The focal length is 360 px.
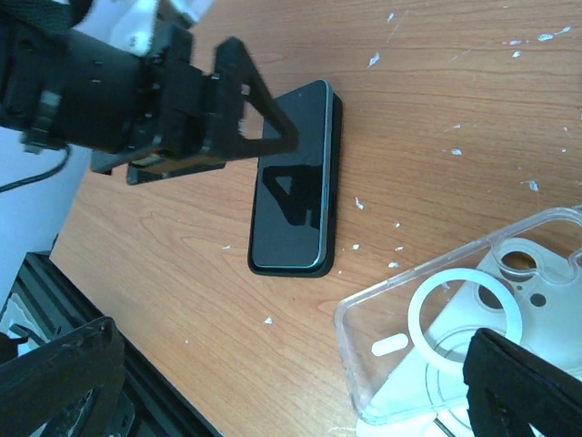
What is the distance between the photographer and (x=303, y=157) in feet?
0.91

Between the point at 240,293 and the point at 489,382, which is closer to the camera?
the point at 489,382

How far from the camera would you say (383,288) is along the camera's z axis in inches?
9.14

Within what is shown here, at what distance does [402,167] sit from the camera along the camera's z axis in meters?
0.25

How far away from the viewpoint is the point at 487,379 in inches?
3.26

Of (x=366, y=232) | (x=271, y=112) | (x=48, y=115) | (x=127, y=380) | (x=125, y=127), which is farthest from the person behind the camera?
(x=127, y=380)

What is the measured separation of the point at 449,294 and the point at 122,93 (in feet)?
0.68

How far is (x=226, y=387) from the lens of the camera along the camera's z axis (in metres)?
0.28

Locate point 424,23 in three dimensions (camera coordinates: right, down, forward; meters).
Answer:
(0.102, -0.147, 0.268)

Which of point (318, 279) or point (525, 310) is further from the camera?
point (318, 279)

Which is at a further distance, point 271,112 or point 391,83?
point 391,83

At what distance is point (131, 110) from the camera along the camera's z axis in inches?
7.00

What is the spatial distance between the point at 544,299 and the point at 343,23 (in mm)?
268

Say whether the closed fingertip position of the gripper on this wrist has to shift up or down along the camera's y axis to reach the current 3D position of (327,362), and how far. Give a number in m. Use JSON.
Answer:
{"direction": "down", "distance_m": 0.067}

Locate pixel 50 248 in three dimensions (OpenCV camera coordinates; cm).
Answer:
(-41.2, 5.5, 60.4)

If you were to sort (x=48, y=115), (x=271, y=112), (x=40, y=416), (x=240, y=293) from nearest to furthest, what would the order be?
(x=40, y=416) → (x=48, y=115) → (x=271, y=112) → (x=240, y=293)

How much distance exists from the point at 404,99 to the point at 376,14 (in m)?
0.09

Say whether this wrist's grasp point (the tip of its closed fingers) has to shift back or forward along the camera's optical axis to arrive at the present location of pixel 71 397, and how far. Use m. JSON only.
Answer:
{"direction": "back", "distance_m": 0.022}

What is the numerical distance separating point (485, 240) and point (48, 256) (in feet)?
2.06

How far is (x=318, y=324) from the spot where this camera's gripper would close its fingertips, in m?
0.17

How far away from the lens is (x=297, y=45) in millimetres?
342

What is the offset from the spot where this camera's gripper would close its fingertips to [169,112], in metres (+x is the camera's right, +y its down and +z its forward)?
(-0.058, -0.082, 0.071)

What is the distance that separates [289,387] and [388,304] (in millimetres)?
95

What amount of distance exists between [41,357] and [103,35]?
0.65 m

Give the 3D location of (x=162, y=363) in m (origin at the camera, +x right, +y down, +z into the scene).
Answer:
(-0.121, 0.139, 0.334)

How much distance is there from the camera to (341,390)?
9.15 inches

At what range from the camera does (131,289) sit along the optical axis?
39.2 cm
